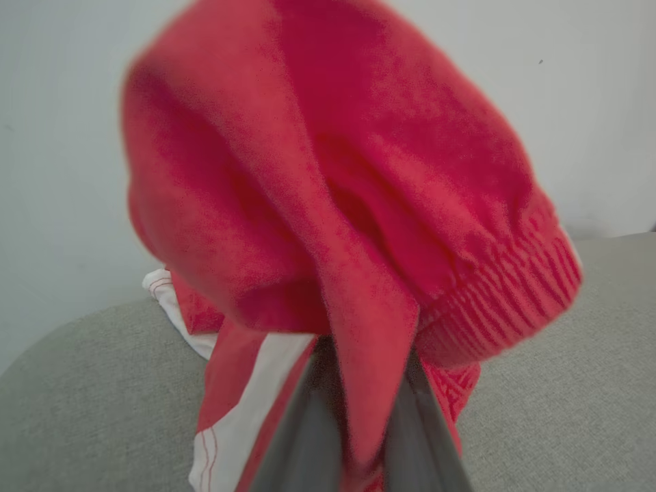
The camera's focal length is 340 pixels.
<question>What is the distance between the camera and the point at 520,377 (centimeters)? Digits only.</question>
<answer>17.0</answer>
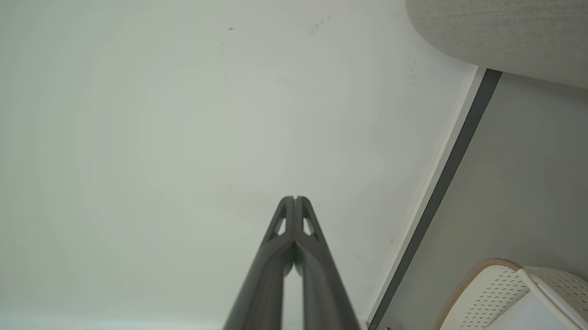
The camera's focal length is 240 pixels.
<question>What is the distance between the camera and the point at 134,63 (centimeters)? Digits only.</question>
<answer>50.0</answer>
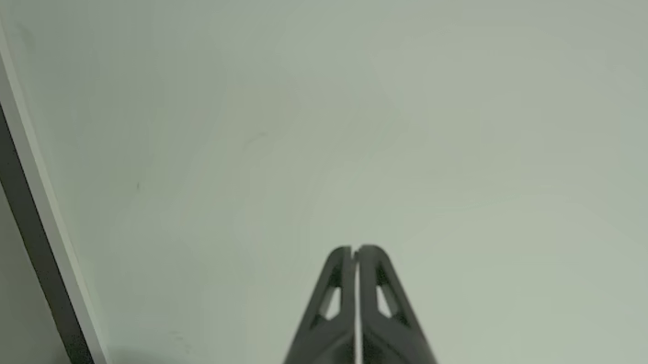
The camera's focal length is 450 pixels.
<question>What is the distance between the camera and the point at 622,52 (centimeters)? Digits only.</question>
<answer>54.2</answer>
